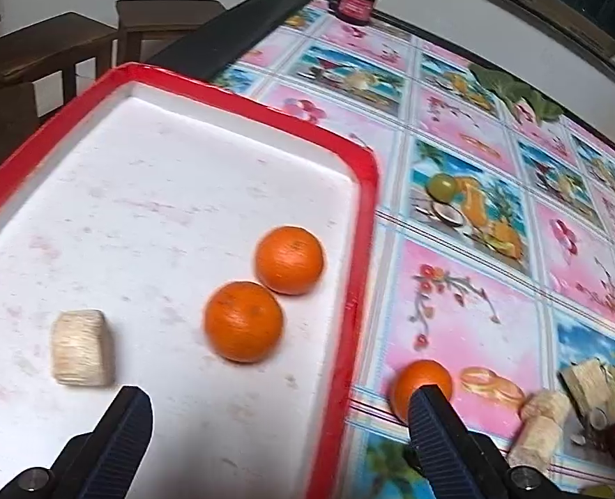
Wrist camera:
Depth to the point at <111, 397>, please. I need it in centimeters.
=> 16.6 centimeters
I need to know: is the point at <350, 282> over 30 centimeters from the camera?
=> no
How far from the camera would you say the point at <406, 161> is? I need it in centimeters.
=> 38.0 centimeters
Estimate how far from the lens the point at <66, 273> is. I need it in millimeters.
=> 196 millimeters
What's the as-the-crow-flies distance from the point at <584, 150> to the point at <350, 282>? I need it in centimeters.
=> 61.8 centimeters
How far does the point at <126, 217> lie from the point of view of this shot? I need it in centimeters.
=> 23.1 centimeters
